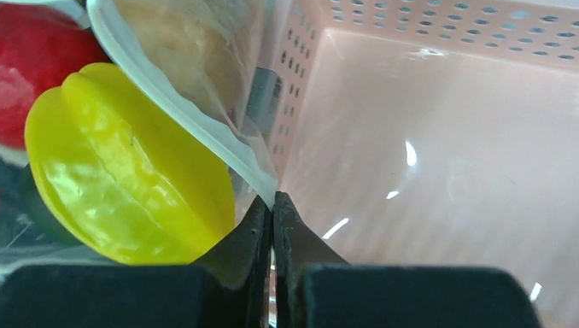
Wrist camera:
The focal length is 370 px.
The surface at column 389, row 209 is how far from the camera?
(A) 292.4 cm
(B) 28.5 cm
(C) 134.5 cm
(D) 61.9 cm
(B)
depth of the surface at column 164, row 320
(A) 3.1 cm
(B) 1.5 cm
(A)
is the surface at column 468, row 239 further away than 20 cm from cam
(A) Yes
(B) No
(A)
Quick one: depth of the surface at column 279, row 225?
(A) 5.2 cm
(B) 10.6 cm
(B)
